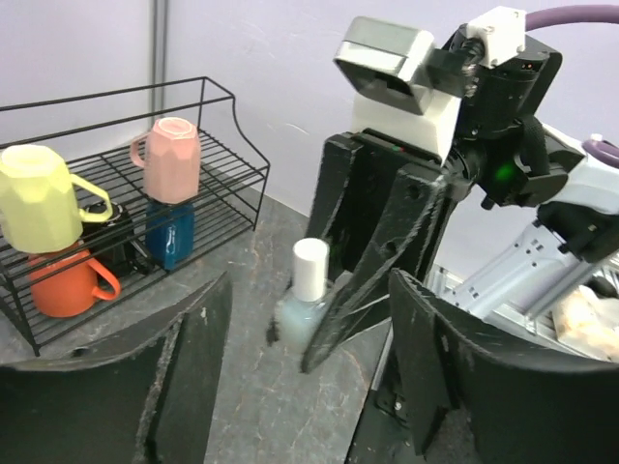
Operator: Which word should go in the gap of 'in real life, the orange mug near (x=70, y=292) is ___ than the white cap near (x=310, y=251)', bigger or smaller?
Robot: bigger
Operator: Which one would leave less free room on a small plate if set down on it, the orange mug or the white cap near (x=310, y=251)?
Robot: the orange mug
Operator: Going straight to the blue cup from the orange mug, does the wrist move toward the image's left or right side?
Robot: right
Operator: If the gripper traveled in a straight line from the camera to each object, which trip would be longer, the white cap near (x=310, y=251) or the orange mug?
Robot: the orange mug
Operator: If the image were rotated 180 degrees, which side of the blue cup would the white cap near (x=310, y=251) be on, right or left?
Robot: left
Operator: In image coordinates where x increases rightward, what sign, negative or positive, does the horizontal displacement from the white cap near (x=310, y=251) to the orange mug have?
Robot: negative
